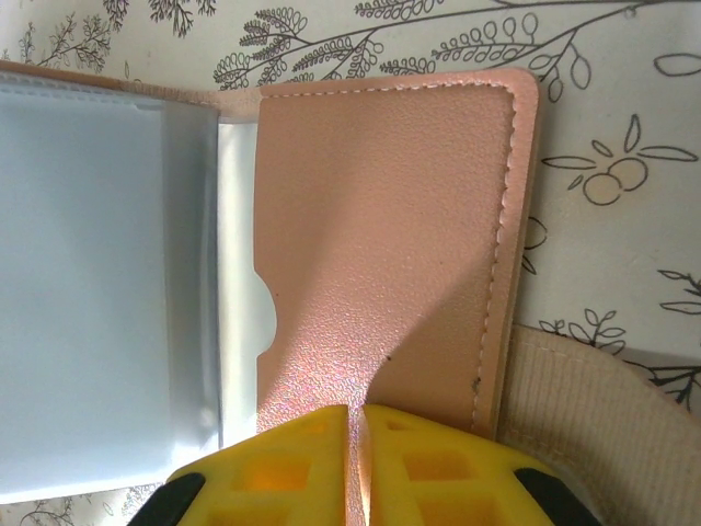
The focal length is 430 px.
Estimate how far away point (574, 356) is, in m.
0.070
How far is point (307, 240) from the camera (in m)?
0.094
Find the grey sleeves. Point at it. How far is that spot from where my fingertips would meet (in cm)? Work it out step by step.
Where the fingertips would meet: at (359, 425), depth ≈ 9.3 cm
Grey sleeves: at (111, 285), depth ≈ 9.4 cm
Forward = object depth − fingertip depth = 9.4 − 9.3 = 0.1 cm
Right of the fingertips ≈ -5.5 cm
Down from the fingertips ≈ -3.1 cm
Total distance = √(forward² + right² + down²) = √(0.1² + (-5.5)² + (-3.1)²) = 6.3 cm
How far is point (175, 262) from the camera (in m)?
0.100
